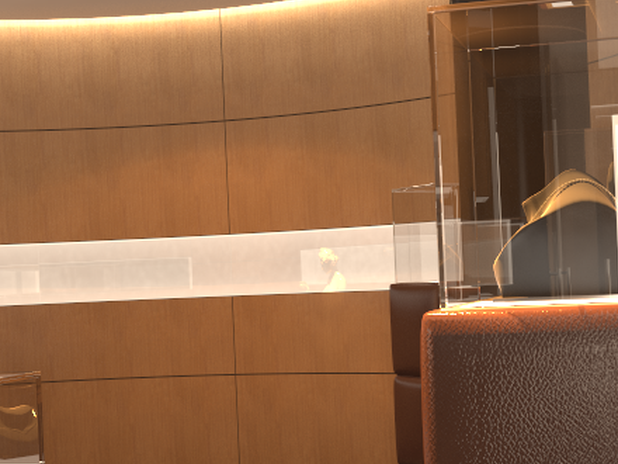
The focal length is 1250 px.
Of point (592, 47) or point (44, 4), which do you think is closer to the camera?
point (592, 47)

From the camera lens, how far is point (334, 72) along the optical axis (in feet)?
26.0

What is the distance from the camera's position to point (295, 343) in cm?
803

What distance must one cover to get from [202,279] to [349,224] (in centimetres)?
110

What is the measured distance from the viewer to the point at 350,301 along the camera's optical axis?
25.7 ft

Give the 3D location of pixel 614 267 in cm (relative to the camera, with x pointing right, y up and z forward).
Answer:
(49, -6, 196)

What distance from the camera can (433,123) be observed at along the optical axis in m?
2.05

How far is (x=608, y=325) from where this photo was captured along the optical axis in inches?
76.0

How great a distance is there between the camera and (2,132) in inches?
329

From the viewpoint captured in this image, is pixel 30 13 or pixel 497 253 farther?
pixel 30 13

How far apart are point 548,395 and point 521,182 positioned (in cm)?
35

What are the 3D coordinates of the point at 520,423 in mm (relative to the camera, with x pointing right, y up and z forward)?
(336, -305, 1958)

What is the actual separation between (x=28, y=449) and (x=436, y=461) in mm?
3286

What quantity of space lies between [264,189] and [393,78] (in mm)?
1148

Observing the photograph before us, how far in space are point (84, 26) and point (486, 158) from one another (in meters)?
6.74

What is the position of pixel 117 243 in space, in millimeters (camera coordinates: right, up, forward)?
(-1270, -81, 8357)

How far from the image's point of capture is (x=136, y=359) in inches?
327

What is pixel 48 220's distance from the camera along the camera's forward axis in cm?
836

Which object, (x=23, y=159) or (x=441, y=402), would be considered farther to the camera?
(x=23, y=159)

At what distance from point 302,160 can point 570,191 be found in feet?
19.9

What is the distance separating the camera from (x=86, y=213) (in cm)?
837
